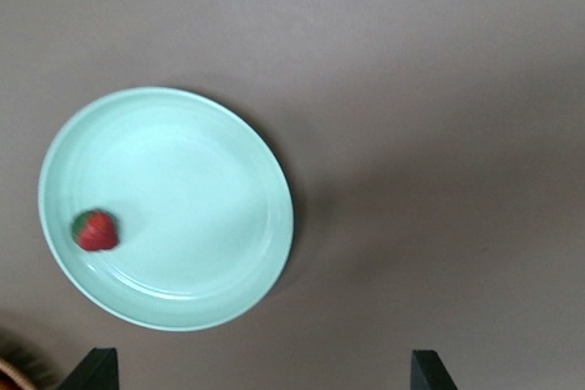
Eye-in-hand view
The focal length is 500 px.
Determine the displacement, expressed in the gripper frame, that brings the fingertips to the pale mint-green plate seen at [193, 186]. Use a full sentence. -> To touch the pale mint-green plate seen at [193, 186], the robot must shift its gripper 7.2 centimetres left, 3.2 centimetres up and 23.1 centimetres forward.
How much distance separates the camera from the strawberry seen at [93, 228]? Use a full sentence. -> Looking through the camera, the strawberry seen at [93, 228] is about 38.3 centimetres away.
If the gripper were to line up with the strawberry seen at [93, 228], would it shift left or right? Use a full sentence. -> To grasp the strawberry seen at [93, 228], the jaws have to slide left.
